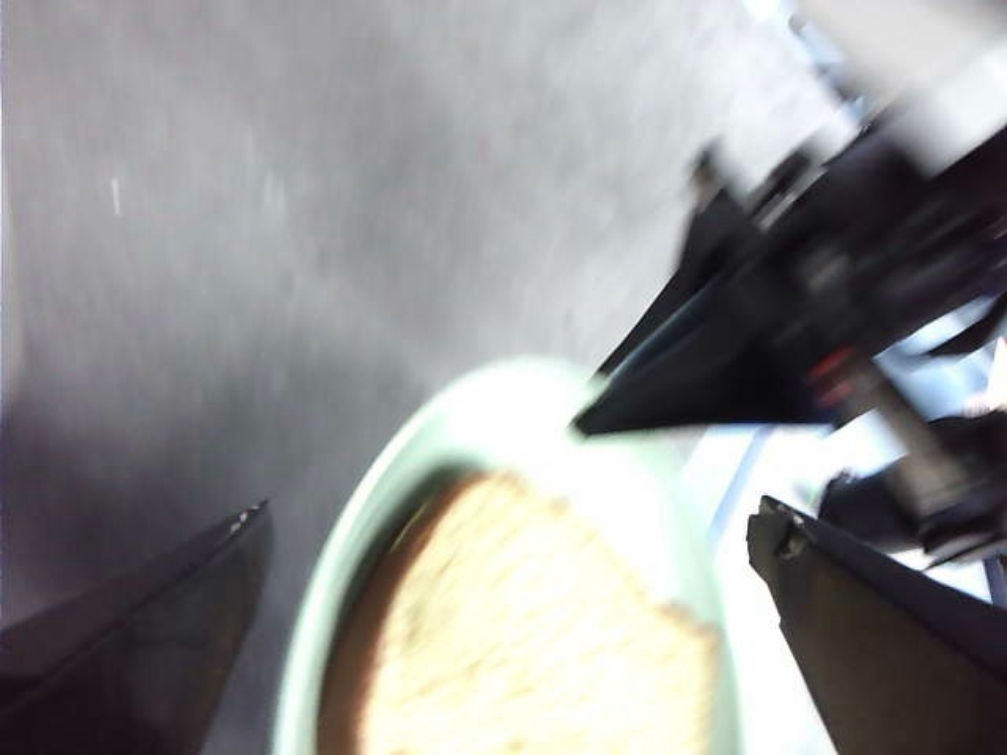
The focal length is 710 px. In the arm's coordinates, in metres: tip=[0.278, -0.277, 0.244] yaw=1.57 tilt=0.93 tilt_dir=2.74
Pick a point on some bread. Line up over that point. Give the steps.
Bread: pixel (501, 633)
Spot straight below the gripper: (450, 557)
Gap right in the picture ~ 0.011 m
Gap up in the picture ~ -0.015 m
Picture right, in the arm's axes = (cos(yaw), sin(yaw)) = (cos(1.57), sin(1.57)) = (0.001, 1.000)
Picture up, in the arm's axes = (-sin(yaw), cos(yaw)) = (-1.000, 0.001)
Move = gap right * picture right + gap up * picture up = 0.011 * (0.001, 1.000) + (-0.015) * (-1.000, 0.001) = (0.015, 0.011) m
Goal = tip + move = (0.278, -0.277) + (0.015, 0.011) = (0.293, -0.266) m
Distance to move = sqrt(0.015**2 + 0.011**2) = 0.019 m
Already lined up (within 0.02 m)? 0.019 < 0.02, so yes
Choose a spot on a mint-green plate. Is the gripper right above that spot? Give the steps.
Mint-green plate: pixel (645, 504)
Spot straight below the gripper: (450, 557)
Gap right in the picture ~ 0.094 m
Gap up in the picture ~ 0.040 m
Picture right, in the arm's axes = (cos(yaw), sin(yaw)) = (cos(1.57), sin(1.57)) = (0.001, 1.000)
Picture up, in the arm's axes = (-sin(yaw), cos(yaw)) = (-1.000, 0.001)
Move = gap right * picture right + gap up * picture up = 0.094 * (0.001, 1.000) + 0.040 * (-1.000, 0.001) = (-0.040, 0.094) m
Goal = tip + move = (0.278, -0.277) + (-0.040, 0.094) = (0.238, -0.183) m
Distance to move = sqrt((-0.040)**2 + 0.094**2) = 0.102 m
Lined up (within 0.02 m)? 0.102 >= 0.02, so no
